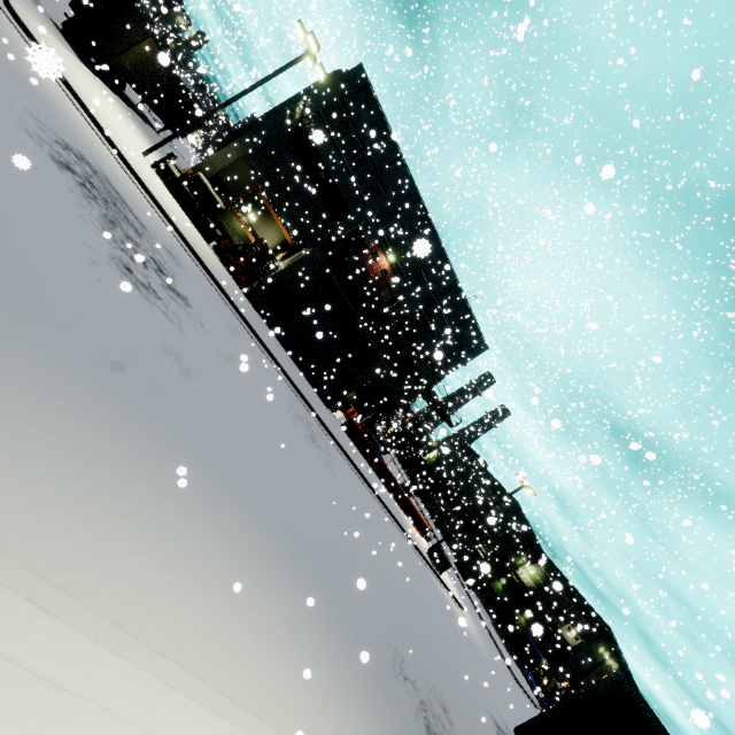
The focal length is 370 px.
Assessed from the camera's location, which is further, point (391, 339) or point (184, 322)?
point (391, 339)

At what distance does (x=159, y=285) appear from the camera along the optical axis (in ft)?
32.9

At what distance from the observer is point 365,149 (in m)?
27.5

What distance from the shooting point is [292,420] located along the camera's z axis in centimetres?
1474

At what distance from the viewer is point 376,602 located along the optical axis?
35.6ft

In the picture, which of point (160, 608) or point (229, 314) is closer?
point (160, 608)

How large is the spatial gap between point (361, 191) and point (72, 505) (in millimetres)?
28883

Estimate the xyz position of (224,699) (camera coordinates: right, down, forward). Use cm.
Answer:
(-155, 360, 398)

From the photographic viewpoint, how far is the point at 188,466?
6145 mm

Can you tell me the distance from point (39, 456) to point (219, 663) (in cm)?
308

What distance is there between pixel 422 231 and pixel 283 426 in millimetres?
23283

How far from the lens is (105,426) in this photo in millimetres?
4902

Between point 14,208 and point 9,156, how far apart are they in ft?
5.96

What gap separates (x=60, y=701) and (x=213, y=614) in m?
2.30

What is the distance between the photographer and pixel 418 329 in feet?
109

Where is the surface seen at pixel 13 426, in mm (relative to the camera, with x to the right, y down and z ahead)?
(-3581, 598, 3715)

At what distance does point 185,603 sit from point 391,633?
8.20 meters

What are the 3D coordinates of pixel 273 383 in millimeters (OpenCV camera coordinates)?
(-4017, 665, 15773)

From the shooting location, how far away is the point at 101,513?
4.05 meters

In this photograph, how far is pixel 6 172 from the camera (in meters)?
6.40

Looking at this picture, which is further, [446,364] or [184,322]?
[446,364]

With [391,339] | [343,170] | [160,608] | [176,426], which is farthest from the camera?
[391,339]

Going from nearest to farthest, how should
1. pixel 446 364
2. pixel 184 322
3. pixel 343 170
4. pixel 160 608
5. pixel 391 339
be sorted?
1. pixel 160 608
2. pixel 184 322
3. pixel 343 170
4. pixel 391 339
5. pixel 446 364
